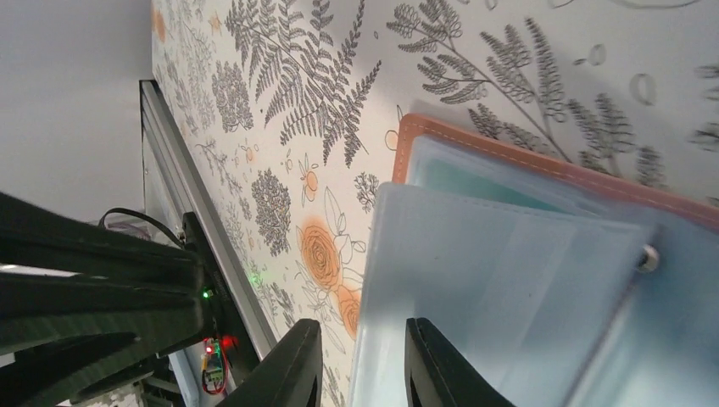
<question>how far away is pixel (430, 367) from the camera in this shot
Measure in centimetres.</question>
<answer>6.7 cm</answer>
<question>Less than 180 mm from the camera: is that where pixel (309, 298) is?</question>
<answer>no</answer>
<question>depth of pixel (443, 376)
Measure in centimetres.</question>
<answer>6.2 cm</answer>
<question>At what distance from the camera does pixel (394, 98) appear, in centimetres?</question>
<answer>13.9 cm</answer>
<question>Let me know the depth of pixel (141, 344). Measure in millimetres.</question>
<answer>94 mm</answer>
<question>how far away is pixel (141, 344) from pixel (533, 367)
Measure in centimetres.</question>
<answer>10.8 cm</answer>
